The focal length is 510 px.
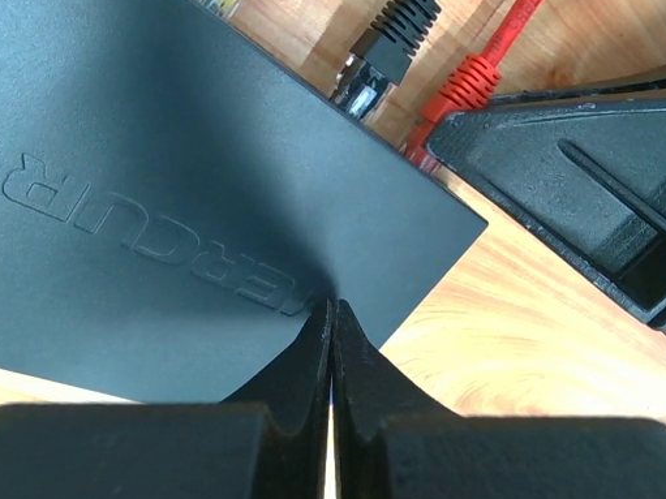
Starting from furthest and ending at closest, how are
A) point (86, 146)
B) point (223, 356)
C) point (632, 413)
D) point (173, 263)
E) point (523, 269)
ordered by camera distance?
point (632, 413) > point (523, 269) > point (223, 356) > point (173, 263) > point (86, 146)

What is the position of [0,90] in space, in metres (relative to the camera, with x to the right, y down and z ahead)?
(-0.062, -0.030, 0.093)

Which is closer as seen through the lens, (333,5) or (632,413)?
(333,5)

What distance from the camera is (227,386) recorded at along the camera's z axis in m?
0.15

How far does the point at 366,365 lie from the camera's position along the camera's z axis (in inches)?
3.75

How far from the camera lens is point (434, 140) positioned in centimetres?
13.6

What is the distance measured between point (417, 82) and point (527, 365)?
16.1 centimetres

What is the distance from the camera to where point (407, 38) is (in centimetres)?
12.0

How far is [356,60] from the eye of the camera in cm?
12.5

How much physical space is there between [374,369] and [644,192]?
0.313 ft

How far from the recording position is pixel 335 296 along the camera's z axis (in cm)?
14.9

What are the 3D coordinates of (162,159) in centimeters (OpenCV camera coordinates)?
(-3.8, -2.0, 11.1)

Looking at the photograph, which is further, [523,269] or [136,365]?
[523,269]

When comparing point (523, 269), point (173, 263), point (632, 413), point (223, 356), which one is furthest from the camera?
point (632, 413)

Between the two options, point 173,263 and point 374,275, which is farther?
point 374,275

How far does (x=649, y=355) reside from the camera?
11.20 inches

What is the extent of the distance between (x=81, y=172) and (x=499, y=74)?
0.367ft

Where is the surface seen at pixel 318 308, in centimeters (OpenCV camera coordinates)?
(-0.4, 1.6, 13.6)

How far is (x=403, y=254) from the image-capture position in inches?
5.86

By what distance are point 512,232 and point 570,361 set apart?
0.342ft

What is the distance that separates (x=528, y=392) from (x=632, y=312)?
135 millimetres

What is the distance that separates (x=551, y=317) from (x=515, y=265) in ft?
0.15

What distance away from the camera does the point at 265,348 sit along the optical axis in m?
0.15
